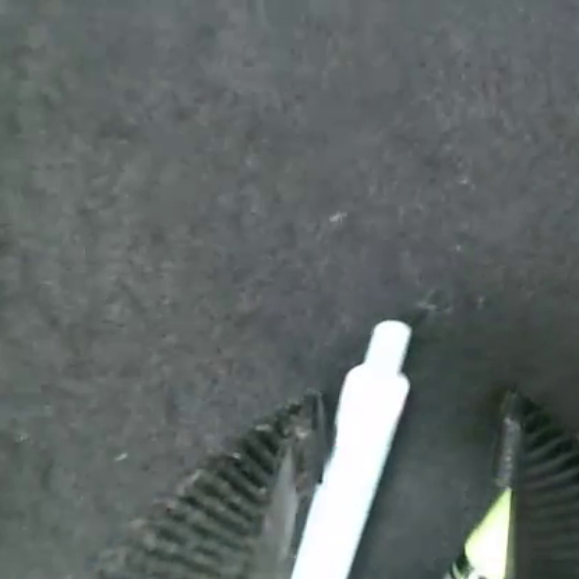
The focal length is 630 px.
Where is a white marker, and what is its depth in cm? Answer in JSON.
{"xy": [376, 387], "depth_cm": 11.9}
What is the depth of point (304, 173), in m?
0.107
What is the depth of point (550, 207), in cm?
10.9
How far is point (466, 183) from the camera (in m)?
0.108
